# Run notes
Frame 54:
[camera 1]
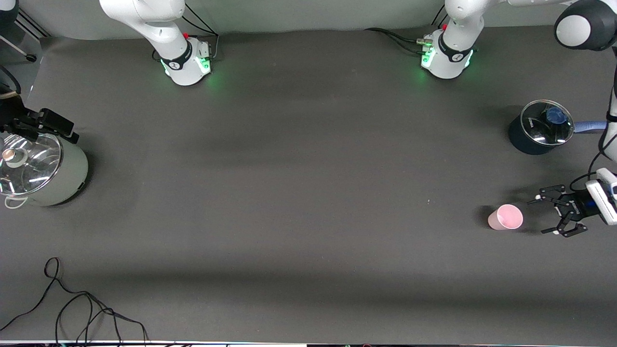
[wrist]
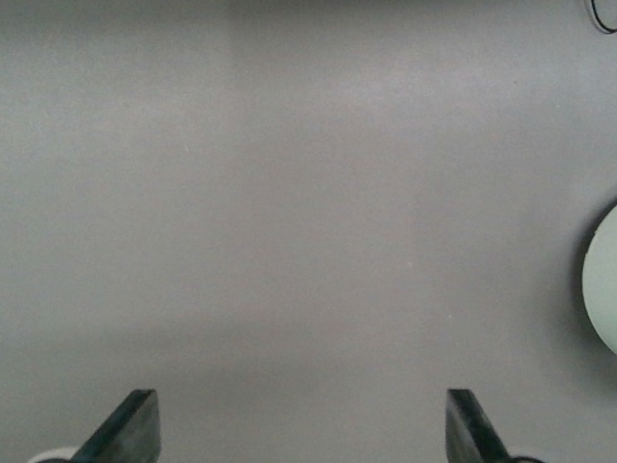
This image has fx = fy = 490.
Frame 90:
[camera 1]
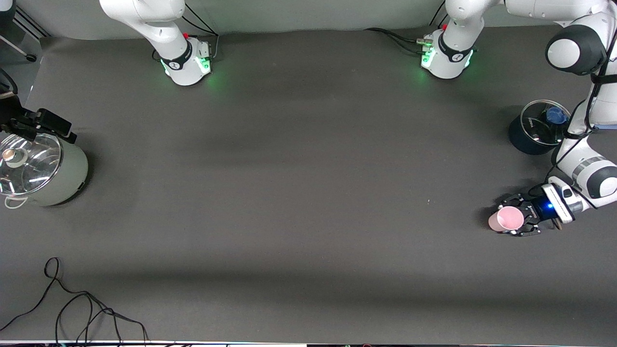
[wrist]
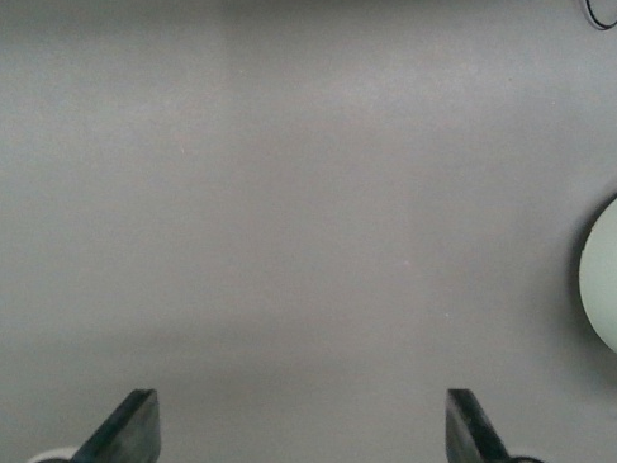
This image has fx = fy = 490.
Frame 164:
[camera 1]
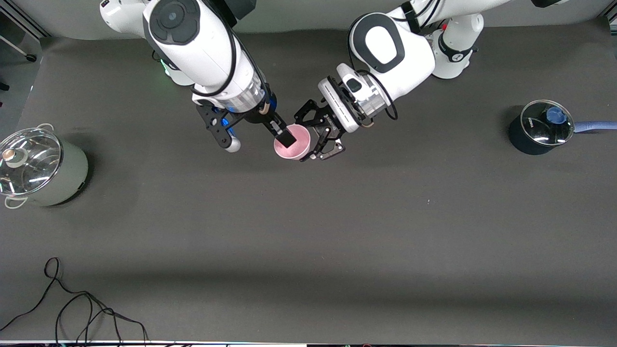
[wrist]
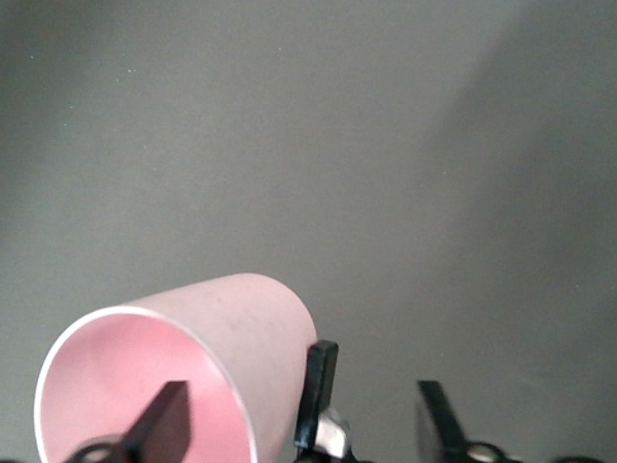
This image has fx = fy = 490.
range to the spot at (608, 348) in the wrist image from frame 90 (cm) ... 61.8
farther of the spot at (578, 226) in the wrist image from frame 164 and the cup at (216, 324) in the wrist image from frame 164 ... spot at (578, 226) in the wrist image from frame 164
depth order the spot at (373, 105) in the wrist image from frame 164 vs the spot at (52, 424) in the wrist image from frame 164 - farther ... spot at (373, 105) in the wrist image from frame 164
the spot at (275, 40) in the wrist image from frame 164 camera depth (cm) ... 49.8
